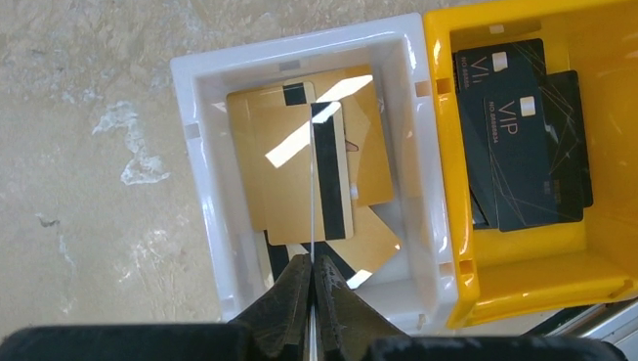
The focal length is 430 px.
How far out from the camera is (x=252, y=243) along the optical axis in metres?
0.265

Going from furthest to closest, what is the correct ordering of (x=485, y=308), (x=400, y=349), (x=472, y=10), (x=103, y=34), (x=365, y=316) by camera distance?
(x=103, y=34), (x=485, y=308), (x=472, y=10), (x=365, y=316), (x=400, y=349)

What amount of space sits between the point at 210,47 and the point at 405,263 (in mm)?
192

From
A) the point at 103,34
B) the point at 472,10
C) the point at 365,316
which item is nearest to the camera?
the point at 365,316

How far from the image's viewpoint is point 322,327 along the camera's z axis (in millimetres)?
84

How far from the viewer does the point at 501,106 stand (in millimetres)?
257

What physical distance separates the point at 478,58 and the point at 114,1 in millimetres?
232

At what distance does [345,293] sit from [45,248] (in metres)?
0.273

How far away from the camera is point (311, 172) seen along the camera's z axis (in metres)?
0.265

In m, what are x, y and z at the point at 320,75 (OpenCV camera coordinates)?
(0.001, -0.063, 0.258)

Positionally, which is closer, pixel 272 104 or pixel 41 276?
pixel 272 104

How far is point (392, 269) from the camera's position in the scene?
285 millimetres

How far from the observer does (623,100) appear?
0.227 m

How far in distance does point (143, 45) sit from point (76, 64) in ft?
0.152

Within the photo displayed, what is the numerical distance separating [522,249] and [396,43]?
0.166 m

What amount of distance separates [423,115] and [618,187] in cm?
13.2

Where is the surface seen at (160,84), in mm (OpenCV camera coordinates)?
(-104, -63, 279)

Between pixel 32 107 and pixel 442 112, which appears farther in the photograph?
pixel 32 107

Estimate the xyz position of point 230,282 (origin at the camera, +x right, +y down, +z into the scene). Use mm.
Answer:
(-45, 52, 214)

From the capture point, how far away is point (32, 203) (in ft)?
0.945

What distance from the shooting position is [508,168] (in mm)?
260

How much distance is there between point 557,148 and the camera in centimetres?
25.9
